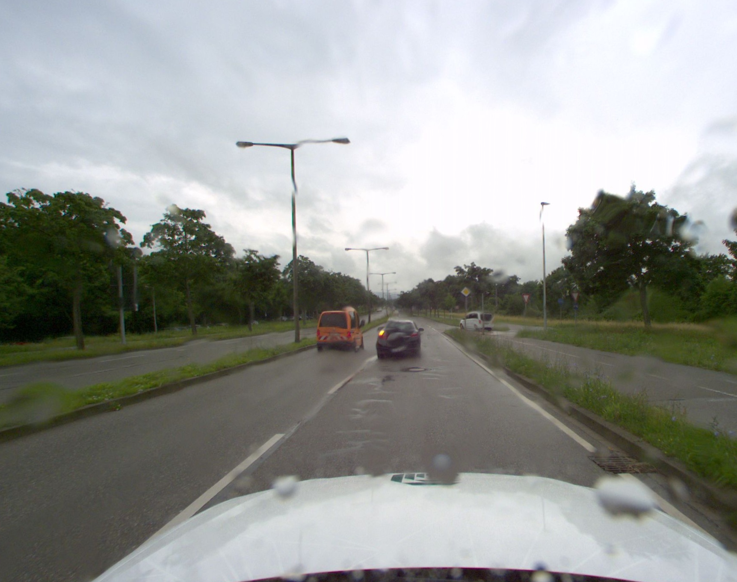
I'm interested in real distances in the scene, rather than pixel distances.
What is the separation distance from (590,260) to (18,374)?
3260 centimetres

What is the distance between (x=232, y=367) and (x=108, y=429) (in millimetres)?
6015

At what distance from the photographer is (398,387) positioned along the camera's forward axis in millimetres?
8927

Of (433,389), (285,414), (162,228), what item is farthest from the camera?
(162,228)

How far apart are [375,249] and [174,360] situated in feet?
142

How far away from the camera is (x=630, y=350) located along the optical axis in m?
12.6

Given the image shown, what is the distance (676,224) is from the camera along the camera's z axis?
26929mm

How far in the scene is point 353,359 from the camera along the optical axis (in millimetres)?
14550

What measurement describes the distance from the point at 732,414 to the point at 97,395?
9.89 meters

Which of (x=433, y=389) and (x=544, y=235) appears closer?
(x=433, y=389)

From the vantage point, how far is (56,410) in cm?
667

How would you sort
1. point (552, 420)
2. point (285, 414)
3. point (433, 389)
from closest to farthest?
point (552, 420), point (285, 414), point (433, 389)

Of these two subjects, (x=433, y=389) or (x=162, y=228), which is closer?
(x=433, y=389)

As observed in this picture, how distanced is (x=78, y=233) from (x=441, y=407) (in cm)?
2433

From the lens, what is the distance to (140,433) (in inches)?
228

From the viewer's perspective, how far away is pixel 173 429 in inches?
238

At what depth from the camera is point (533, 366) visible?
928cm

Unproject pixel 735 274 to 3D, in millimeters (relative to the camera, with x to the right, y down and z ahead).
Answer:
(24634, -1160, 25014)

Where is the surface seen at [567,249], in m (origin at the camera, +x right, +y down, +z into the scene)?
(15.51, -3.21, 30.61)

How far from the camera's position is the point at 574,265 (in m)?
33.0

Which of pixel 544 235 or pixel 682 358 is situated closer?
pixel 682 358

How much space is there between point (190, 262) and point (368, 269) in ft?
79.1

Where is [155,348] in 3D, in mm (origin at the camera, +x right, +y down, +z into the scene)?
(-13696, 3795, 28963)
